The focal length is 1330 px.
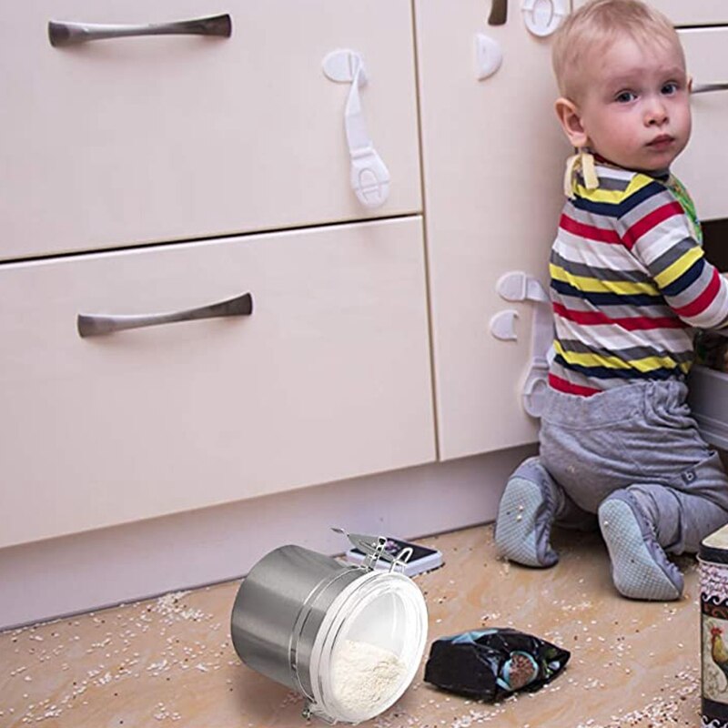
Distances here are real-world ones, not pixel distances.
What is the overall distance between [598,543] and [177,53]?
0.72 m

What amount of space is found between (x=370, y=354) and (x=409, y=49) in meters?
0.34

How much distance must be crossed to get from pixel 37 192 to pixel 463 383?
53 cm

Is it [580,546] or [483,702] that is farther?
[580,546]

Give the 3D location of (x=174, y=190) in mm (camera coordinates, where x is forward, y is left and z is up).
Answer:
(1357, 194, 177)

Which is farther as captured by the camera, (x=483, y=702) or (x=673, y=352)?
(x=673, y=352)

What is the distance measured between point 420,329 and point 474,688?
0.46 meters

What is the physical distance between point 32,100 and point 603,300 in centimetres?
63

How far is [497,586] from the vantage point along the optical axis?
1.43 metres

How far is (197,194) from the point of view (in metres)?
1.37

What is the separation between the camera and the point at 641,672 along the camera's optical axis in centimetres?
121

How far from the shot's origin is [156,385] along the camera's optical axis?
1385 mm

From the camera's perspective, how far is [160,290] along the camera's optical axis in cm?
137

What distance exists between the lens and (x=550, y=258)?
1547mm

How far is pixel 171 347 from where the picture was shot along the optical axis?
138cm

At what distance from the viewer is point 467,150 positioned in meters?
1.49

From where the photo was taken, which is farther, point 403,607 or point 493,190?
point 493,190

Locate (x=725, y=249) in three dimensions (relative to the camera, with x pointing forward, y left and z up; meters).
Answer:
(1.85, -0.50, 0.16)

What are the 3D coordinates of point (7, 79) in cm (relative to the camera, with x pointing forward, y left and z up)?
(127, 34, 27)

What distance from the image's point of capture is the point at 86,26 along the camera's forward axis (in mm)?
1284

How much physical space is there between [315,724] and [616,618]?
0.35 m
